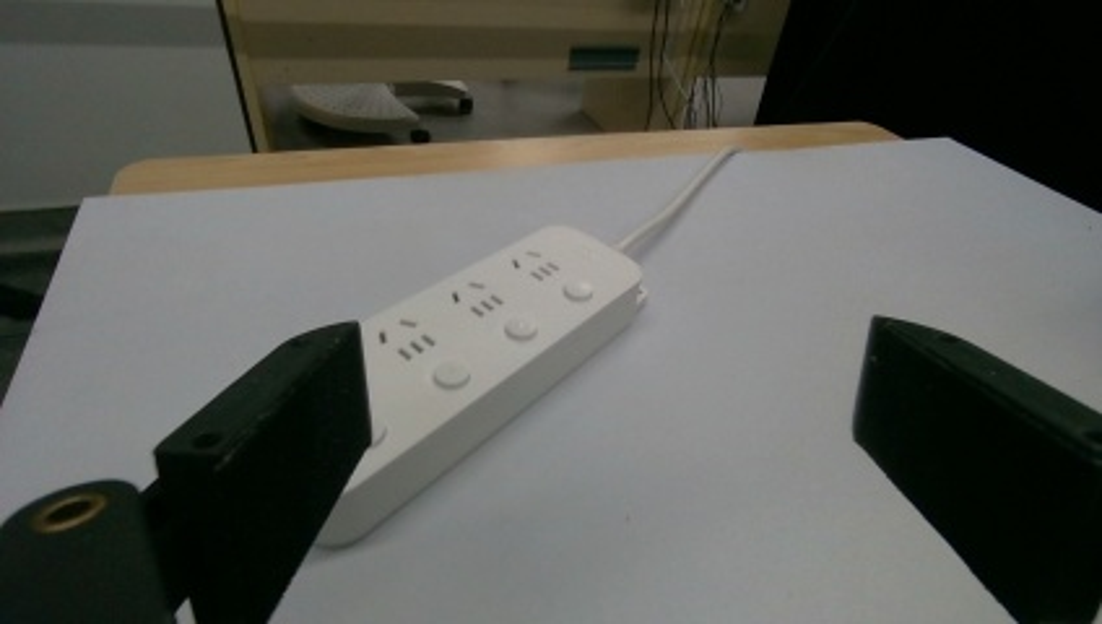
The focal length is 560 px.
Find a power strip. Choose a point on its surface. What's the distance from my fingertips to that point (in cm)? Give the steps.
Where the fingertips would meet: pixel (602, 344), depth ≈ 11.2 cm
Power strip: pixel (487, 347), depth ≈ 24.6 cm
Ahead = object depth - fingertip depth = 24.6 - 11.2 = 13.4 cm
Right of the fingertips ≈ -3.7 cm
Down from the fingertips ≈ 0.9 cm
Straight-line distance = sqrt(ahead^2 + right^2 + down^2) = sqrt(13.4^2 + (-3.7)^2 + 0.9^2) = 13.9 cm
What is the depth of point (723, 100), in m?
1.694
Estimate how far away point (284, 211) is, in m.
0.359
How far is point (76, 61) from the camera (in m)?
1.084
